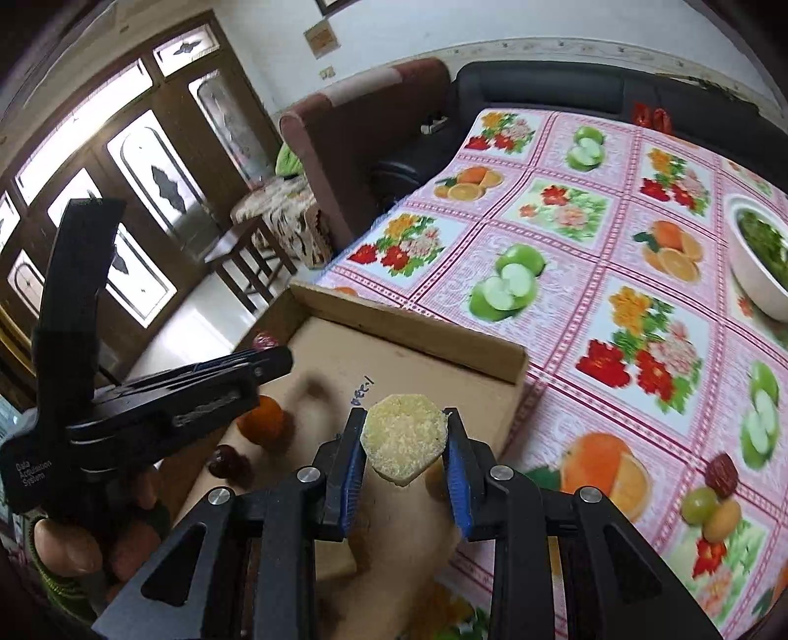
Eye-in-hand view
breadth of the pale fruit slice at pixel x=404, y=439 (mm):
32
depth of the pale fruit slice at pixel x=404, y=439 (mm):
100
